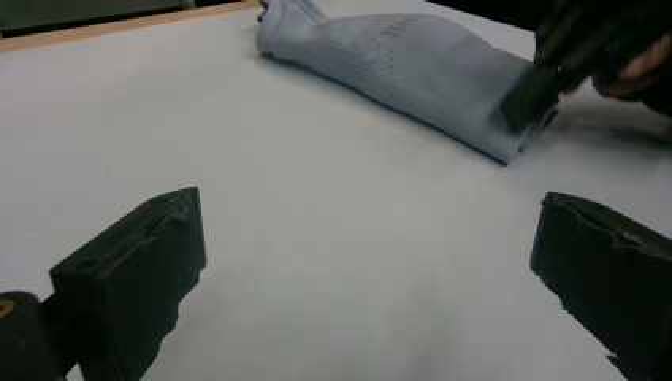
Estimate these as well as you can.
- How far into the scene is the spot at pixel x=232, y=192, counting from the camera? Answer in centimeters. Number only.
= 20.7
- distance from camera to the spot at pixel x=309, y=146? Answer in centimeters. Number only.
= 24.9
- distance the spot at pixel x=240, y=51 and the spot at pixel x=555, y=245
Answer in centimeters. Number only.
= 35.8
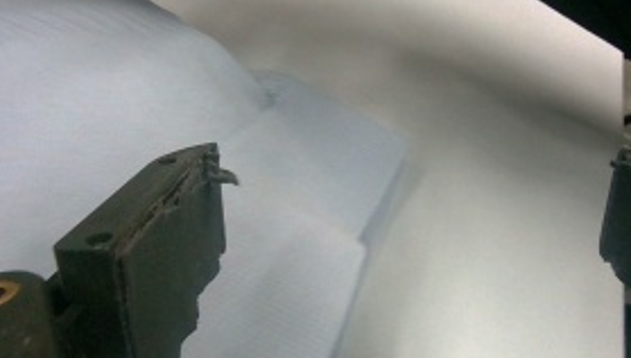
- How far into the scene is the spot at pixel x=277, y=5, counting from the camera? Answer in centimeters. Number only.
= 27.3
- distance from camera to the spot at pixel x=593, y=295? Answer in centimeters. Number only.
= 18.9
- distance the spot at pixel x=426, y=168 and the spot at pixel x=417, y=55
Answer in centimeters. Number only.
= 7.8
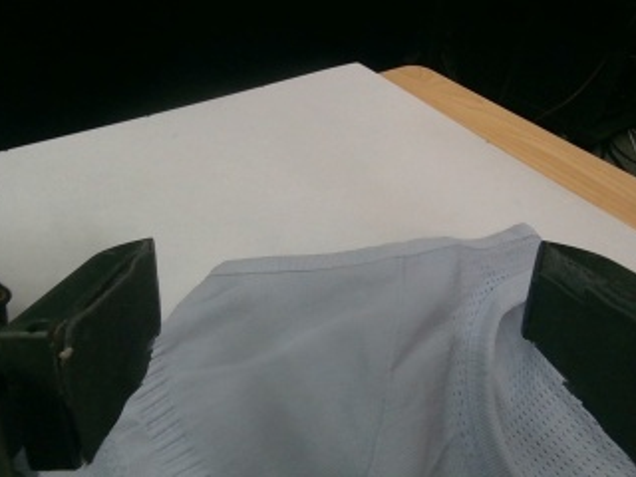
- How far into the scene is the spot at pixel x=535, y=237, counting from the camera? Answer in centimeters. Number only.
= 26.7
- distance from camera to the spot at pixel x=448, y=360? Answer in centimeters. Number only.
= 19.5
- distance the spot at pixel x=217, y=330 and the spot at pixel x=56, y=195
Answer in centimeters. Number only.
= 21.1
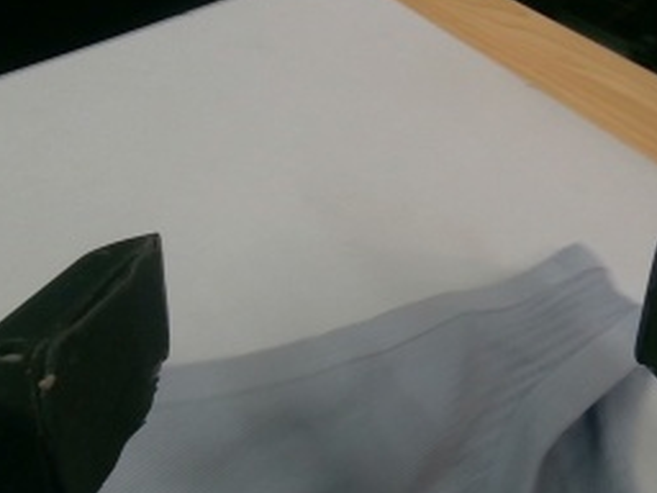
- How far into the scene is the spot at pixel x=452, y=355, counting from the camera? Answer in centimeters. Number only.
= 15.9
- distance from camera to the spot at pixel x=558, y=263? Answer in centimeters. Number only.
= 20.0
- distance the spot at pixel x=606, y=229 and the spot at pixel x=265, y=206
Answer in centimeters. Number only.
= 15.5
